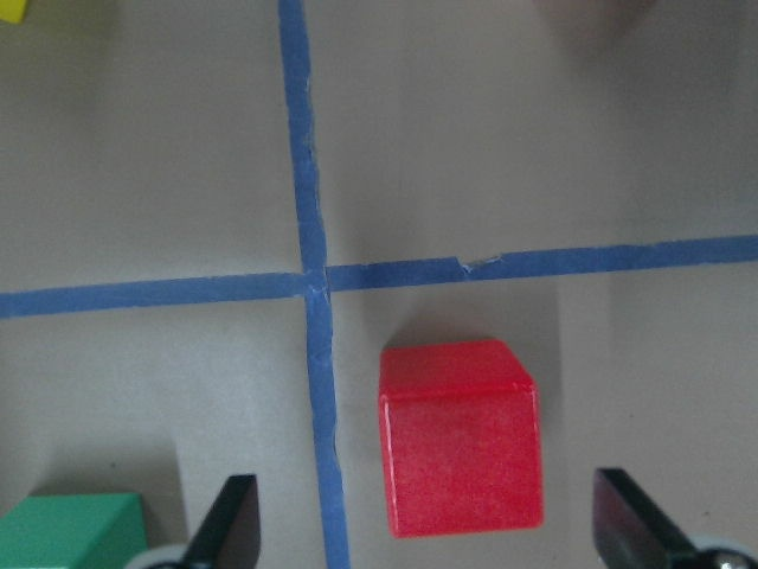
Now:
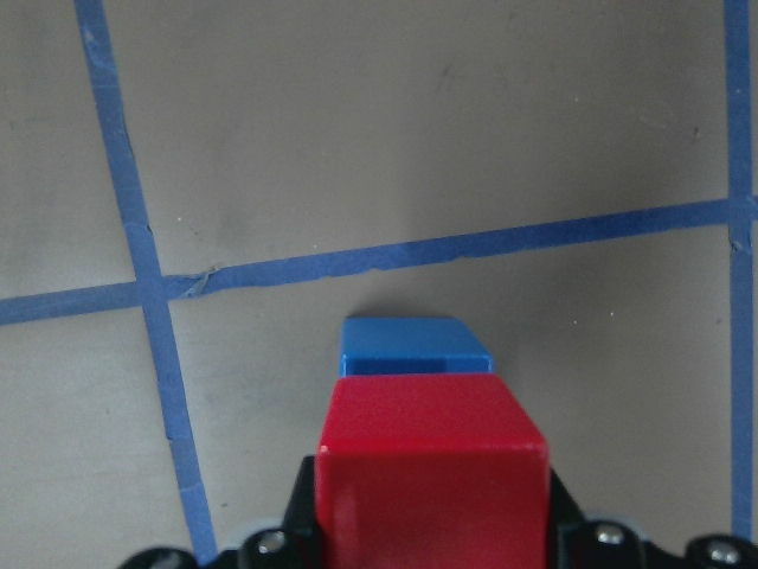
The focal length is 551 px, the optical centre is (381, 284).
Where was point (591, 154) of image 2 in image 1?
out of view
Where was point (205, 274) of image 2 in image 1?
out of view
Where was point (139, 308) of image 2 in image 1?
out of view
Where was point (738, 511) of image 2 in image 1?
out of view
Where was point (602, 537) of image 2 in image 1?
on the gripper
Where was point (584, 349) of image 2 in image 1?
out of view
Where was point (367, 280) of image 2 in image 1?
out of view
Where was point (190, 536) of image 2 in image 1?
out of view
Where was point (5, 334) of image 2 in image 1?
out of view
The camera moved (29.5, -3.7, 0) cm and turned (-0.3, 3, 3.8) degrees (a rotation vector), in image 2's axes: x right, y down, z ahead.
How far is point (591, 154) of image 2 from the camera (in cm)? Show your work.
In image 1: out of view, so can't triangulate
Estimated depth ≈ 21.3 cm
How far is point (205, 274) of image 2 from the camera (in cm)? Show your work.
In image 1: out of view, so can't triangulate
Estimated depth ≈ 21.4 cm
